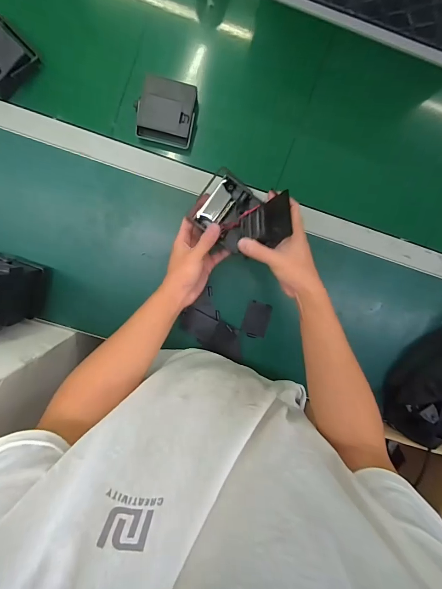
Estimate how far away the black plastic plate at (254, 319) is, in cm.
61.0
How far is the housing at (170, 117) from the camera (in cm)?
53.9
